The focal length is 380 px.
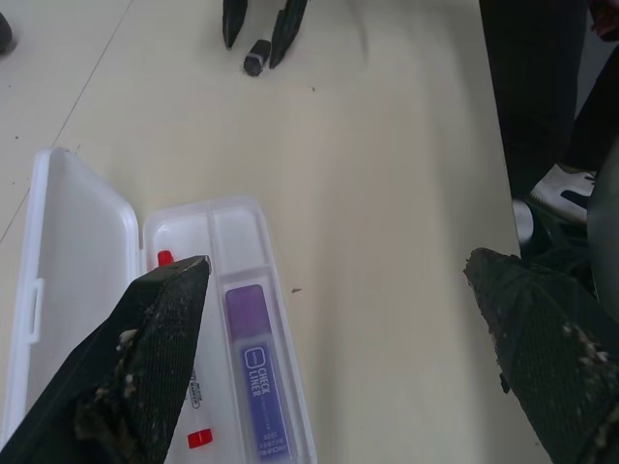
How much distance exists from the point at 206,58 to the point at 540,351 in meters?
0.402

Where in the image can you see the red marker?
[164, 257]

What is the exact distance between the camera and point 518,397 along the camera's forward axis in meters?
0.079

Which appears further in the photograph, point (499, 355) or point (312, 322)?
point (312, 322)

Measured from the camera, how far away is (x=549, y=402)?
6.9cm

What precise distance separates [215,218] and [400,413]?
0.186 m

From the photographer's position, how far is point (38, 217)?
0.568 ft

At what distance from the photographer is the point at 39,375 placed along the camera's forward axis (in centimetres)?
14.5

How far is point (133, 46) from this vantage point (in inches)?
15.70

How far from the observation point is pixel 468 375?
0.800 feet

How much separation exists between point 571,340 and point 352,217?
23.6cm

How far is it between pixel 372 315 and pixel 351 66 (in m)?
0.253

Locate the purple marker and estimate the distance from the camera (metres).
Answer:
(255, 378), 0.238 metres

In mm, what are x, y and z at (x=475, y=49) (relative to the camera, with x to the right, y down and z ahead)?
(172, -190, 394)

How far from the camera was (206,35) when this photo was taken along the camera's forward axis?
0.404 m

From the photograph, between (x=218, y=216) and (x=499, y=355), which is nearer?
(x=499, y=355)

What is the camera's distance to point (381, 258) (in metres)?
0.282

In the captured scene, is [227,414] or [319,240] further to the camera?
[319,240]

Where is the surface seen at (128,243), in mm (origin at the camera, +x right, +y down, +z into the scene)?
(-133, 8, 280)
